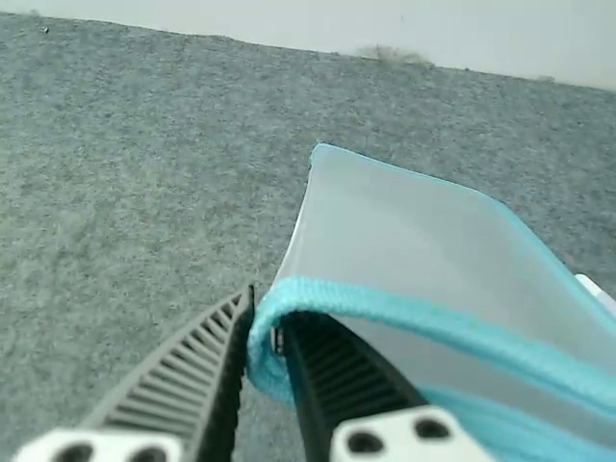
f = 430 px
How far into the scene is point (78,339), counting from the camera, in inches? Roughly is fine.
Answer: Roughly 8 in.
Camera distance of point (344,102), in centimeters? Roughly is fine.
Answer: Roughly 34 cm.
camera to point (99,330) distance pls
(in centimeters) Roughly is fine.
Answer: Roughly 21 cm.
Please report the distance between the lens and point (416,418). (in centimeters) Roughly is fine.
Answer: Roughly 8 cm.
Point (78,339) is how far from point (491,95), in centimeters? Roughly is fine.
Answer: Roughly 35 cm.
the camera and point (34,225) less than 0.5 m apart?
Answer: Yes.
